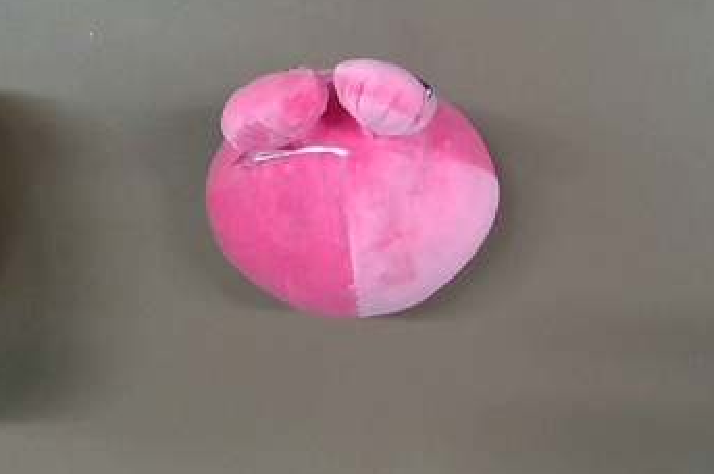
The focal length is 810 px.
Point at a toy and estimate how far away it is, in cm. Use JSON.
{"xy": [357, 198], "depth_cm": 46.0}
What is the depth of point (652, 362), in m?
0.626
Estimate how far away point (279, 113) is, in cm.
41.9
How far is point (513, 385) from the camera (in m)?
0.629
